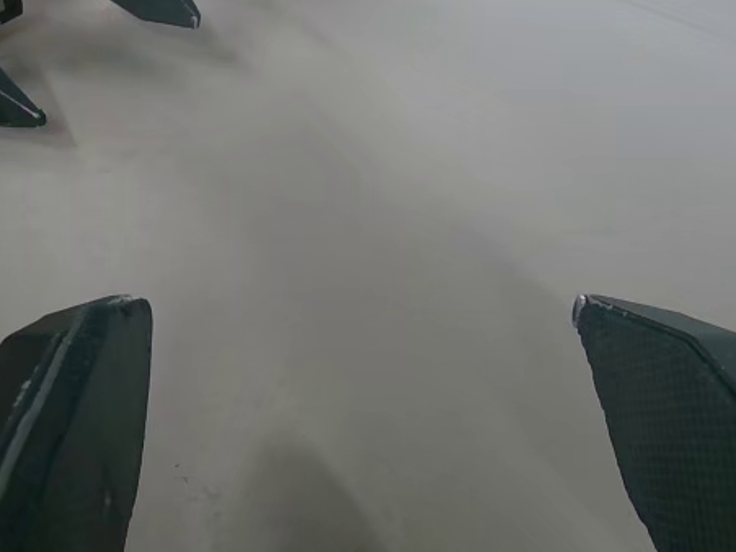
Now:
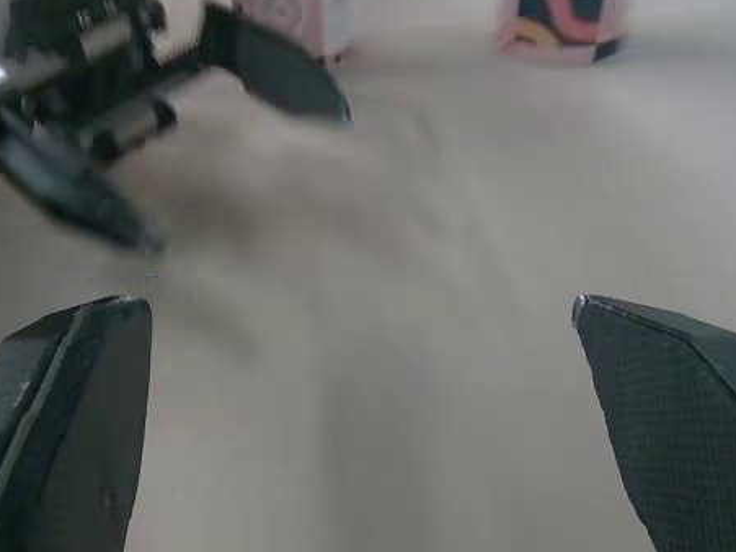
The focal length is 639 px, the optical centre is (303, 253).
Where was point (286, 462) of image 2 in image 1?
[186, 217]
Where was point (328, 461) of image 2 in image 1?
[222, 210]
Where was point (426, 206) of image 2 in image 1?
[236, 42]
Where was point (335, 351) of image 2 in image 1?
[196, 144]
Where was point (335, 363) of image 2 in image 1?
[199, 151]
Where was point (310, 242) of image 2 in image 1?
[141, 77]
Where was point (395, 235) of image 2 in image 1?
[217, 65]
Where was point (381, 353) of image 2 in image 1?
[236, 140]
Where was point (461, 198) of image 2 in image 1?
[263, 34]
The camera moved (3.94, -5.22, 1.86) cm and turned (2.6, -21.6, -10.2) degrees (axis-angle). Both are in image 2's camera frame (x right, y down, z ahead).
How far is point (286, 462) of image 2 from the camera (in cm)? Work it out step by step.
In image 1: (186, 217)
Lens distortion: small
Corrected for the turn = (186, 217) rotated by (-2.6, 21.6, 10.2) degrees = (434, 248)
Shift in y = 248 − 462 = -214 px
Pixels from centre = 248 − 253 = -5 px
Depth = (focal length × move down − pixels from centre × move ahead) ÷ shift = (639 × (-5.22) − (-5) × 1.86) ÷ (-214) = (-3335.58 − (-9.3)) ÷ (-214) = -3326.28 ÷ (-214) = 15.5 cm
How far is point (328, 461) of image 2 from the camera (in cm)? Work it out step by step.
In image 1: (222, 210)
Lens distortion: small
Corrected for the turn = (222, 210) rotated by (-2.6, 21.6, 10.2) degrees = (472, 247)
Shift in y = 247 − 461 = -214 px
Pixels from centre = 247 − 253 = -6 px
Depth = (focal length × move down − pixels from centre × move ahead) ÷ shift = (639 × (-5.22) − (-6) × 1.86) ÷ (-214) = (-3335.58 − (-11.16)) ÷ (-214) = -3324.42 ÷ (-214) = 15.5 cm
